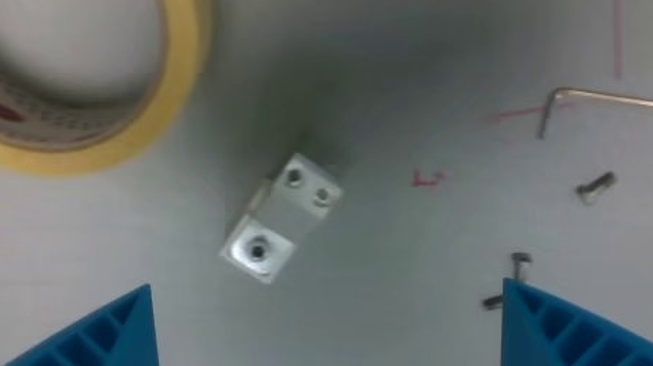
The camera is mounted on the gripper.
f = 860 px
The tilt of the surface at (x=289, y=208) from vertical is 70 deg.
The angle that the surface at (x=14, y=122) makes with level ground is 89 deg.
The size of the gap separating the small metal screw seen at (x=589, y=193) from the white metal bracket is 9.3 centimetres.
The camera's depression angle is 71 deg.
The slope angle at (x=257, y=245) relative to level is 1 deg.
